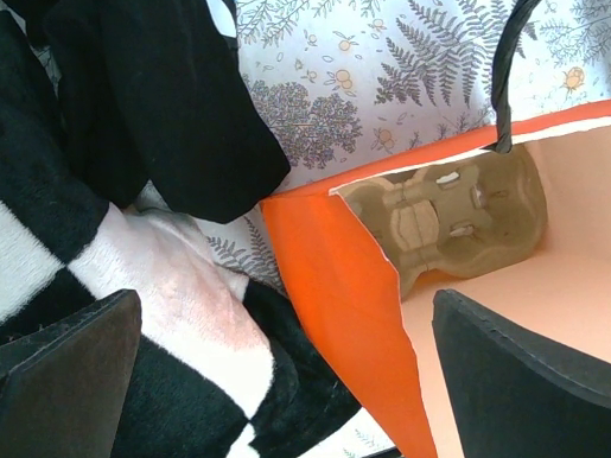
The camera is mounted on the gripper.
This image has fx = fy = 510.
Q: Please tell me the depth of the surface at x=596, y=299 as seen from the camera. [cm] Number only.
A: 30.8
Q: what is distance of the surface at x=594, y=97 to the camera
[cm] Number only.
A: 45.9
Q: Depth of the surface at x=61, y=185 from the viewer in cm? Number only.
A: 27.7
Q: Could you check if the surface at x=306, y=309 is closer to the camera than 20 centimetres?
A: no
